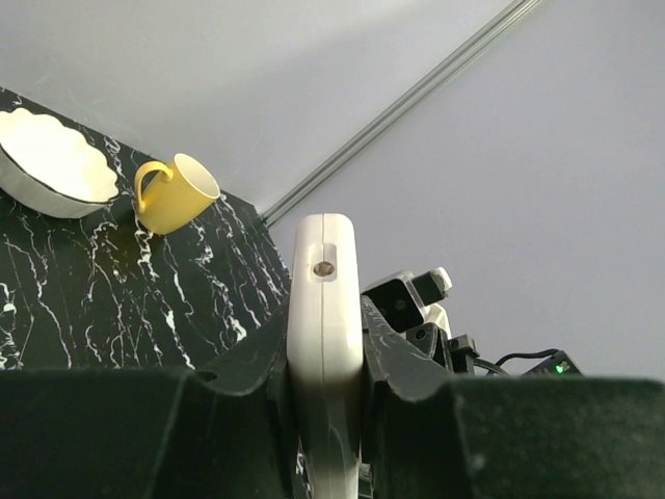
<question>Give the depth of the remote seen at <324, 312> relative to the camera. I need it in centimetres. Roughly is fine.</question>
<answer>9</answer>
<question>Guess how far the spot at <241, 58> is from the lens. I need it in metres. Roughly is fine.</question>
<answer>0.65</answer>
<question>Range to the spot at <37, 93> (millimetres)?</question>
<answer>547</answer>
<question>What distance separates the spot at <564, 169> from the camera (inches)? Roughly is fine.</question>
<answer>30</answer>
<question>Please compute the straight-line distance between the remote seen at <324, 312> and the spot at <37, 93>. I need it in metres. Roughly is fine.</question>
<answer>0.65</answer>
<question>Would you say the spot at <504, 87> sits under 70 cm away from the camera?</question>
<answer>nope</answer>
